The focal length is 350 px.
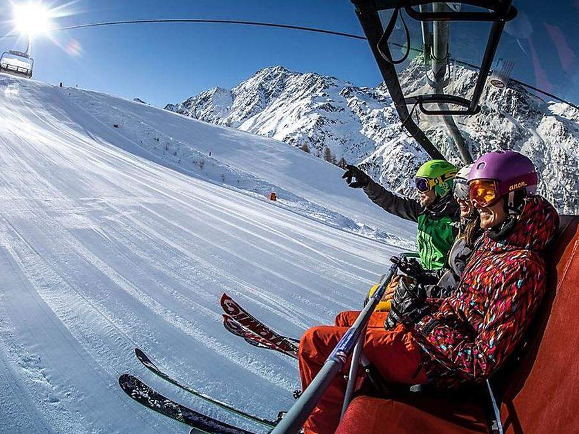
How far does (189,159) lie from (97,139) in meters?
3.68

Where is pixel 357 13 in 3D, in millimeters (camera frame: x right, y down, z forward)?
(471, -1407, 2408)

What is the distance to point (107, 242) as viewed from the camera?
13.6 ft

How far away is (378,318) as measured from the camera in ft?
6.98

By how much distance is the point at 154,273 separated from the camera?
352 centimetres

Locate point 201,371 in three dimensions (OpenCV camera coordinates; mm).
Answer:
(-525, 930, 2153)

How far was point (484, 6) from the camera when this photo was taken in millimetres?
2163

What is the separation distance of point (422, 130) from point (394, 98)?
1.22 meters

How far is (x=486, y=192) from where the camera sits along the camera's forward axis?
1579 millimetres

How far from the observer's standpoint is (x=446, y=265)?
8.71 feet

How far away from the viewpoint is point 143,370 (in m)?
2.08

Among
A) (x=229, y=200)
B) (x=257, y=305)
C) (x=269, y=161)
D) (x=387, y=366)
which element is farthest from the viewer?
(x=269, y=161)

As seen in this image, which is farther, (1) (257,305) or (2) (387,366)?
(1) (257,305)

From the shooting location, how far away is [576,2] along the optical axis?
2249 millimetres

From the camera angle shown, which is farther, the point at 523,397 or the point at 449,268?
the point at 449,268

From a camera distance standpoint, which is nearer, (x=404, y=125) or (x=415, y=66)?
(x=415, y=66)

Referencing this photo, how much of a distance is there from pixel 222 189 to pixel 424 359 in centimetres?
902

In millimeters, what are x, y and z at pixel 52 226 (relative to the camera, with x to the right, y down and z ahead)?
(-2775, 114, 4294)

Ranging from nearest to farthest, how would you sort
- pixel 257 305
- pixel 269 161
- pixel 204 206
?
pixel 257 305
pixel 204 206
pixel 269 161

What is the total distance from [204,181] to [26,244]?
7557 millimetres

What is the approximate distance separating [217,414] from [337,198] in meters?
12.2

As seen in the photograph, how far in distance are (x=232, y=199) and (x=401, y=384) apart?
295 inches

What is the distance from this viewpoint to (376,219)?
11716mm
